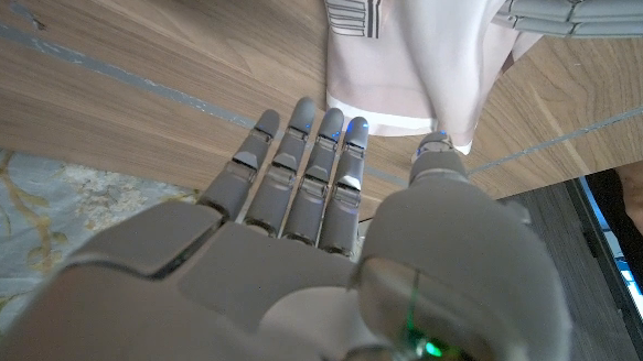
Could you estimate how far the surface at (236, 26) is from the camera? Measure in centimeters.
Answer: 21.3 centimeters
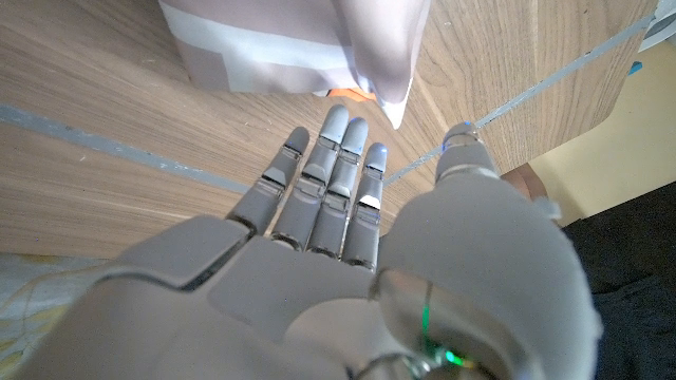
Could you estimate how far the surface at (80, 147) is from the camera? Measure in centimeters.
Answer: 21.4 centimeters
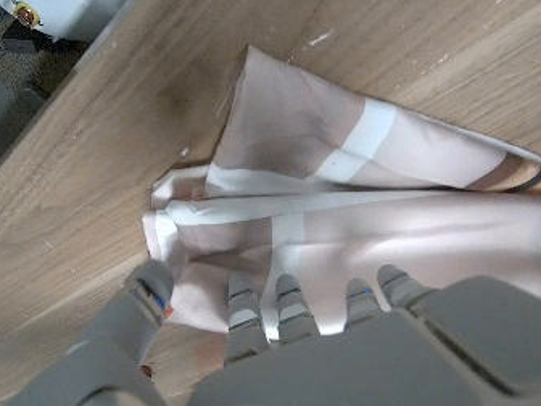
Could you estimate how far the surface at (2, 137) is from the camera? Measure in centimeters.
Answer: 105.2 centimeters
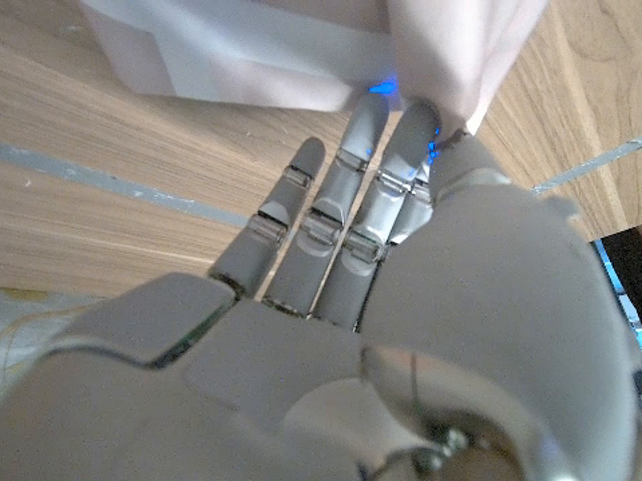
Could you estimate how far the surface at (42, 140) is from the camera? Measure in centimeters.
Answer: 19.2 centimeters
